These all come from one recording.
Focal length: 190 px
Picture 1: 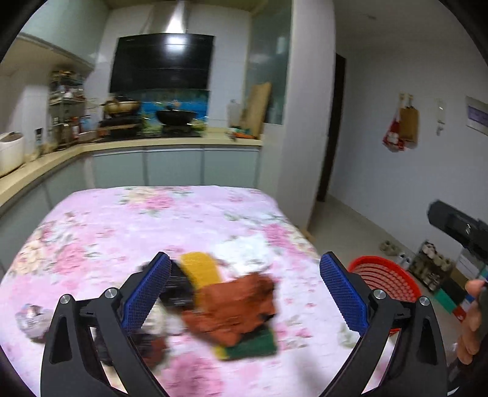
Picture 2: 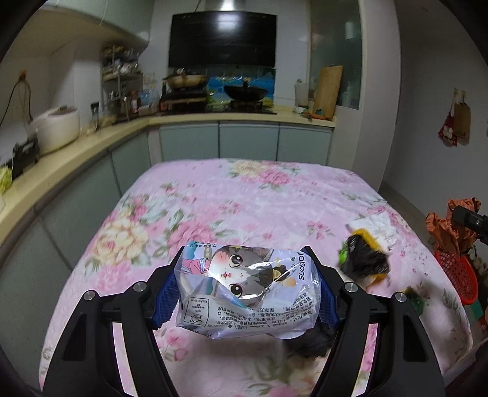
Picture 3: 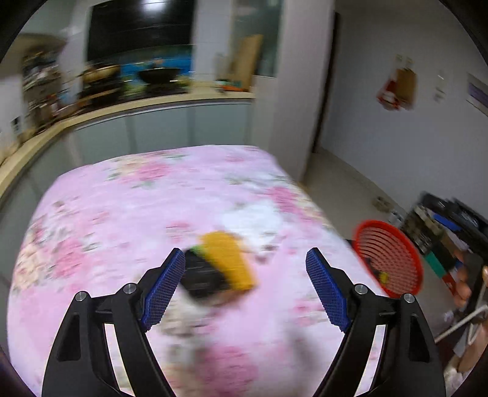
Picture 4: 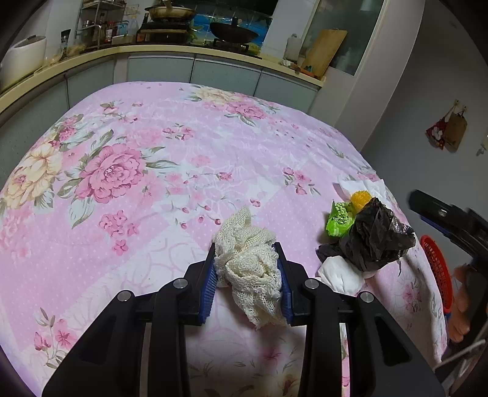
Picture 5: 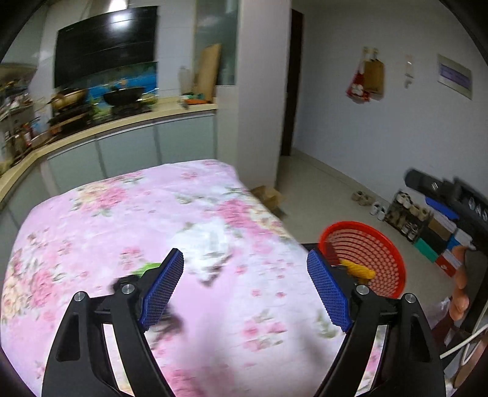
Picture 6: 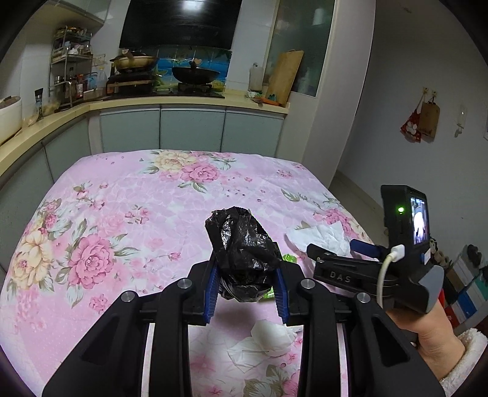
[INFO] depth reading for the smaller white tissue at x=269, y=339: 0.138 m
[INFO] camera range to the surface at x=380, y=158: 1.682 m
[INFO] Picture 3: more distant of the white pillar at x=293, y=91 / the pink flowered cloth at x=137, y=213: The white pillar
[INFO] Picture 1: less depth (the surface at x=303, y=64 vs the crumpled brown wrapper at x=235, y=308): The crumpled brown wrapper at x=235, y=308
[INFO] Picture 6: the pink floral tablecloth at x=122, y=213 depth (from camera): 0.244 m
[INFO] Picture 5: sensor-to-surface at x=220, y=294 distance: 0.217 m
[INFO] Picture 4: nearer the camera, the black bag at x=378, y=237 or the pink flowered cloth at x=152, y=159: The black bag
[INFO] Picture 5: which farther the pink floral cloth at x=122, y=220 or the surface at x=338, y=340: The pink floral cloth at x=122, y=220
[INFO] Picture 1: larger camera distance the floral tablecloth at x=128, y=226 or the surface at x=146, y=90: The surface at x=146, y=90
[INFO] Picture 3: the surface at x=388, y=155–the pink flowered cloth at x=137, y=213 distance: 2.103 m
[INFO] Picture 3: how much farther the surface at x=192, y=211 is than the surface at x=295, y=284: 0.091 m
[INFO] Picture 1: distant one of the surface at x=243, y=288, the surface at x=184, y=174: The surface at x=184, y=174
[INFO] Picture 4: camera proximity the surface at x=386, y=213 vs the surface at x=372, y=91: The surface at x=386, y=213
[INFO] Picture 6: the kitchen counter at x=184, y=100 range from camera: 0.847 m
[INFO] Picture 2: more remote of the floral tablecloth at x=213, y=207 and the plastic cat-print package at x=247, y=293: The floral tablecloth
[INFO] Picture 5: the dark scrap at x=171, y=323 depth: 0.178 m
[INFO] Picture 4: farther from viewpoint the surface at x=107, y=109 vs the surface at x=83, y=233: The surface at x=107, y=109
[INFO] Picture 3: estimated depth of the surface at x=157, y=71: 0.811 m
